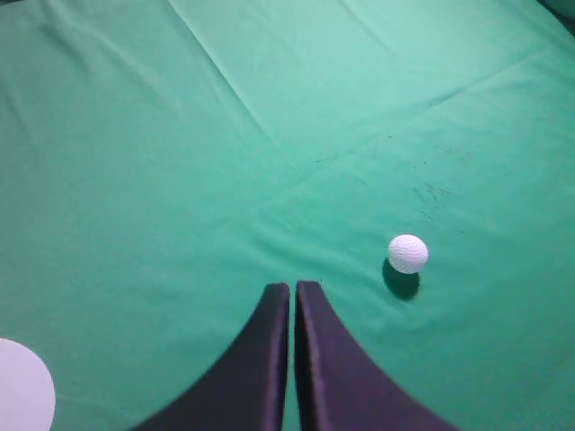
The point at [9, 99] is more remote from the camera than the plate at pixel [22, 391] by 0.116 meters.
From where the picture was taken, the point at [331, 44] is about 0.601 meters away.
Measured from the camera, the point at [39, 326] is 0.387 meters away.
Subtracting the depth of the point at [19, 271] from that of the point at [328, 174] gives 0.105 meters.
